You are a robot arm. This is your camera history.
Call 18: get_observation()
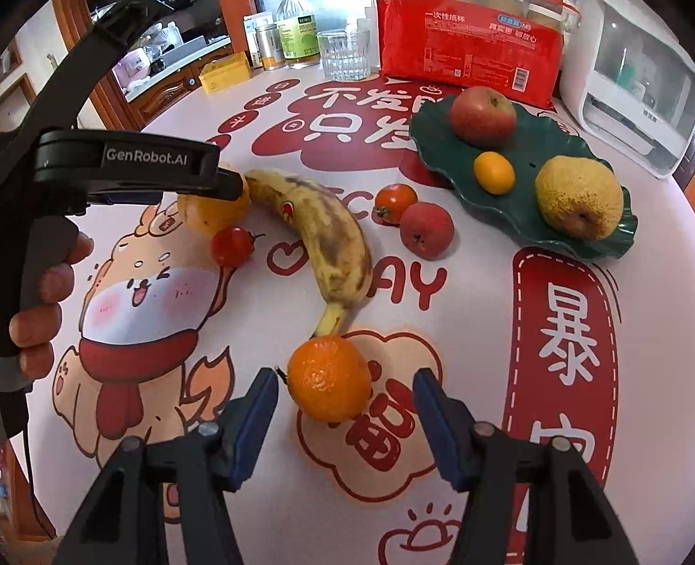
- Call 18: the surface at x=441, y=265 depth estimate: 171 millimetres
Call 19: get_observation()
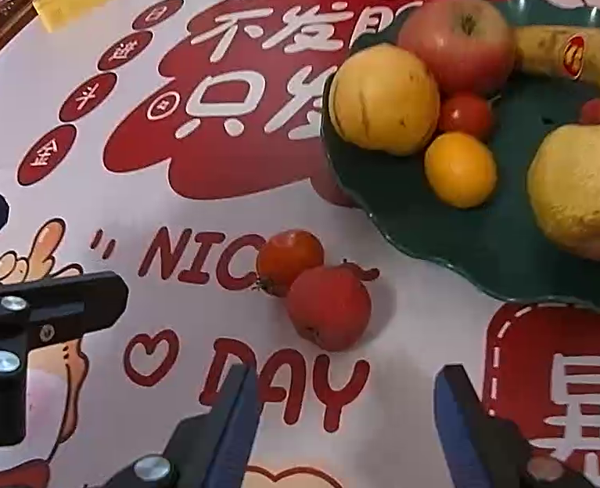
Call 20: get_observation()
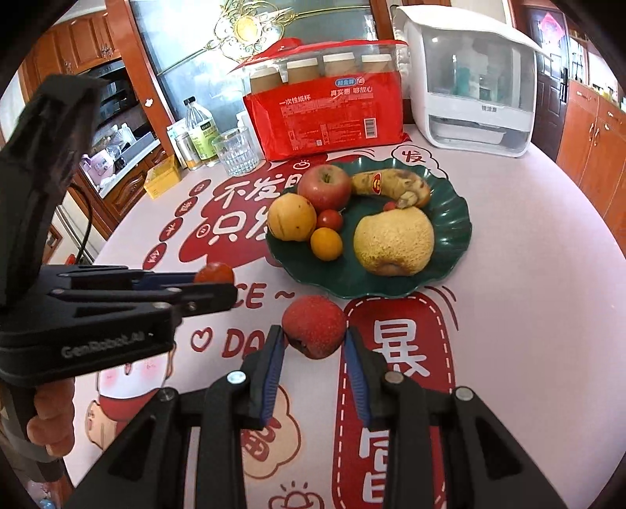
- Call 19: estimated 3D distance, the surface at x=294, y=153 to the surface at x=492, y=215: 116 millimetres
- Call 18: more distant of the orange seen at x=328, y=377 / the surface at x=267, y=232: the surface at x=267, y=232
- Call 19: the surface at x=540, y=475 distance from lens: 72 millimetres
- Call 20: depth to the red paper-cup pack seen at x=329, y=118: 363 millimetres
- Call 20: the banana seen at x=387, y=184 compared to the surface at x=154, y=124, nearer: the banana seen at x=387, y=184
